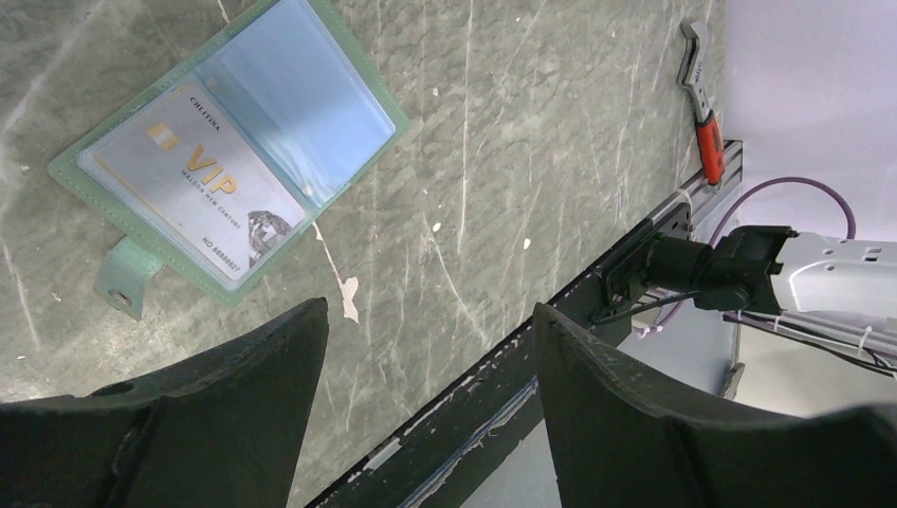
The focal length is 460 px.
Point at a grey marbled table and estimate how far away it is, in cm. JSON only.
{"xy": [549, 127], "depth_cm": 40.0}
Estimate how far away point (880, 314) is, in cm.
38.5
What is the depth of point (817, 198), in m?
0.65
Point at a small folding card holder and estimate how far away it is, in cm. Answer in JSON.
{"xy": [307, 106], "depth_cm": 24.9}
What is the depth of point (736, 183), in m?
0.70
